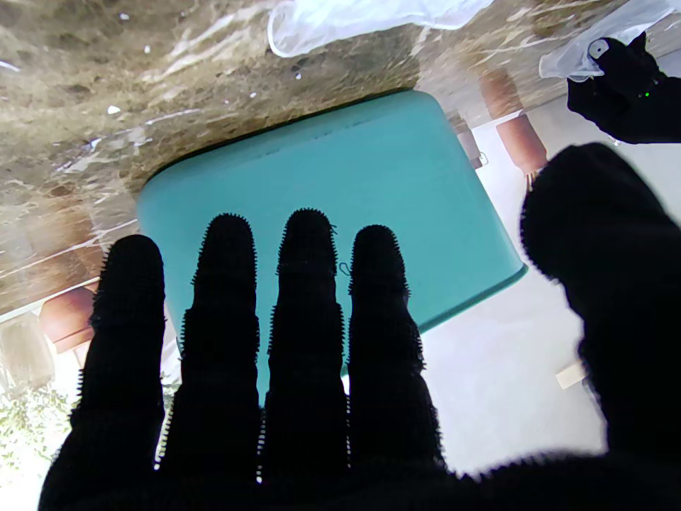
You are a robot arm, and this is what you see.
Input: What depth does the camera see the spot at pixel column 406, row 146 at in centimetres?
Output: 26.2
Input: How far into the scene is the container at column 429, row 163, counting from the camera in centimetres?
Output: 26.7
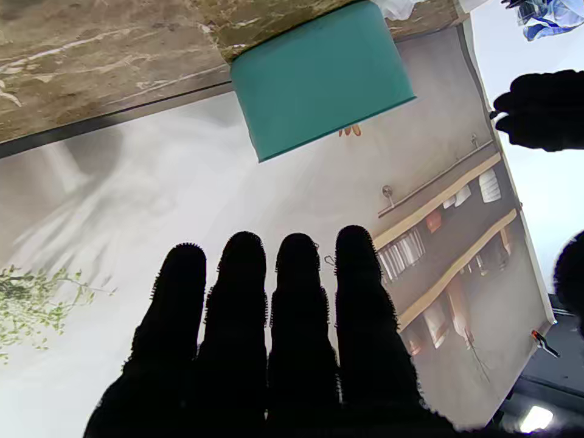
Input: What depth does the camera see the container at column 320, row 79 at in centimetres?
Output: 43.2
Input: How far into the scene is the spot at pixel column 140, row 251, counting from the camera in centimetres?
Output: 58.2
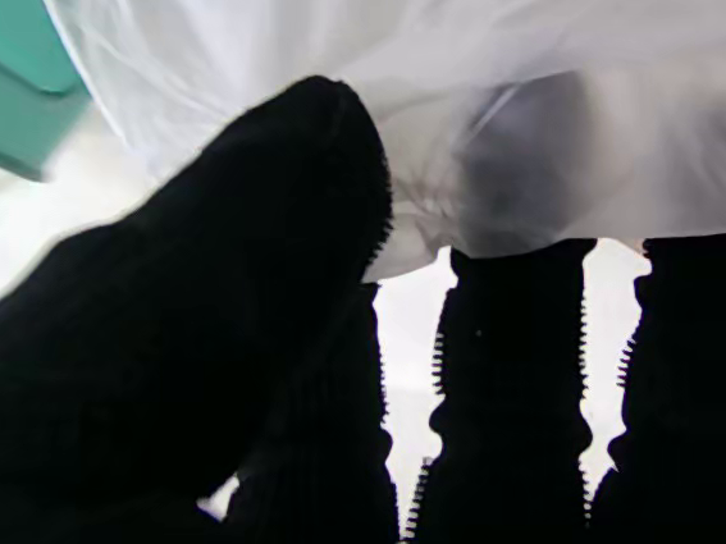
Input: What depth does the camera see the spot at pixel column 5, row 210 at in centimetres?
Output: 55.4
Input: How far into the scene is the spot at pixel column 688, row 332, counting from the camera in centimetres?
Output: 9.9
